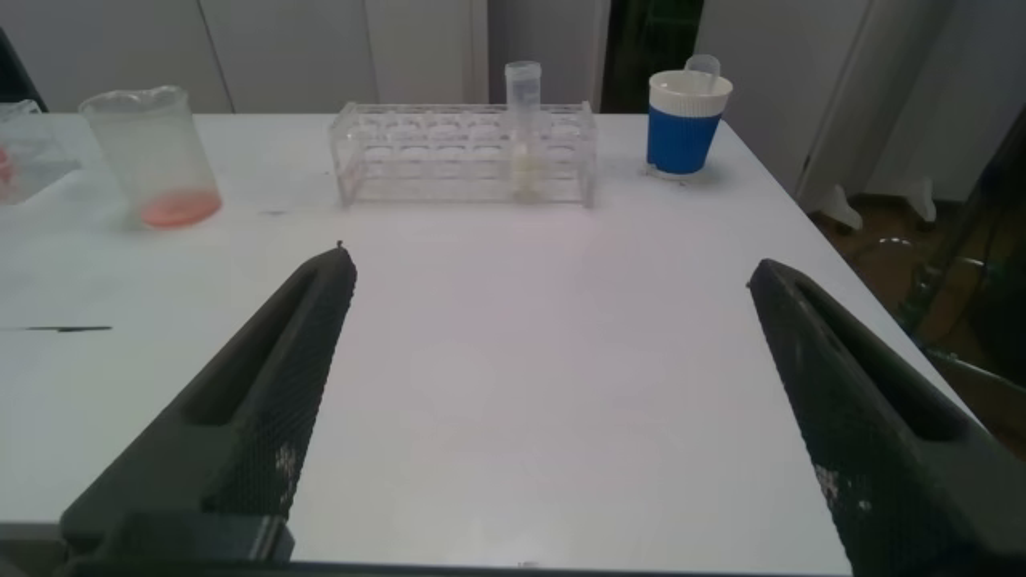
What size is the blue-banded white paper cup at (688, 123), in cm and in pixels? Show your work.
Real size ≈ 10.0 cm
Edge pixels: (686, 174), (691, 68)
Apparent size = √((691 − 686)² + (174 − 68)²) = 106 px
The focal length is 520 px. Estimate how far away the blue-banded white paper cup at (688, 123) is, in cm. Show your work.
Depth = focal length × real size / apparent size = 520 × 10.0 / 106 = 49.1 cm
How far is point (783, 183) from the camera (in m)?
1.616
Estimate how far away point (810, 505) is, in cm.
26.3
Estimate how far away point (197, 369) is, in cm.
33.6
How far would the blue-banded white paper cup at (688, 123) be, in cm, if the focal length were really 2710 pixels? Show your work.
Depth = focal length × real size / apparent size = 2710 × 10.0 / 106 = 255.7 cm
